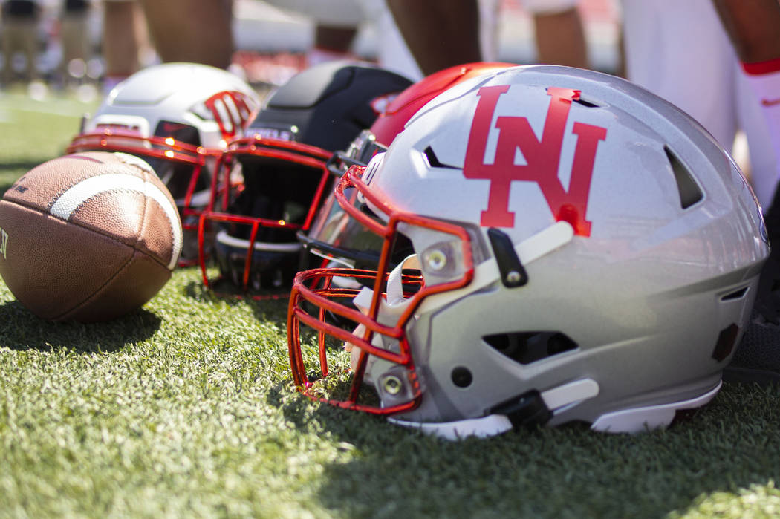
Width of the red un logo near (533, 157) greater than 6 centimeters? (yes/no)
Yes.
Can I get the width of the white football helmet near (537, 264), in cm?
23.6
